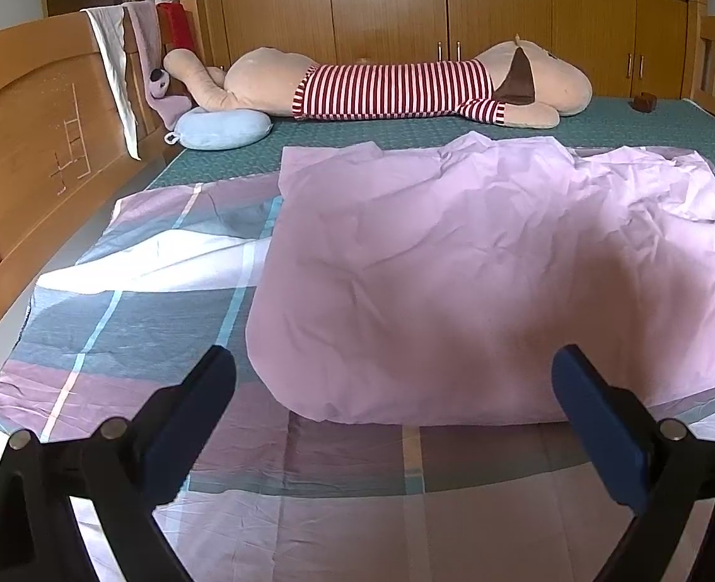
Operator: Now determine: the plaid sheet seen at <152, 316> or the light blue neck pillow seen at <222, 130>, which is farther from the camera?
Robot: the light blue neck pillow
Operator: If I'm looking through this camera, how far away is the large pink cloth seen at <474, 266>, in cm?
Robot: 31.6cm
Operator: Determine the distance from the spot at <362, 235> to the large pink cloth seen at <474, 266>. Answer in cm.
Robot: 11.0cm
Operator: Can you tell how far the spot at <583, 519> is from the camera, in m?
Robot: 0.242m
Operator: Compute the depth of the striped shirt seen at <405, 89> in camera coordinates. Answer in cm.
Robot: 99.6cm
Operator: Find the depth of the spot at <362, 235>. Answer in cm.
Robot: 36.3cm
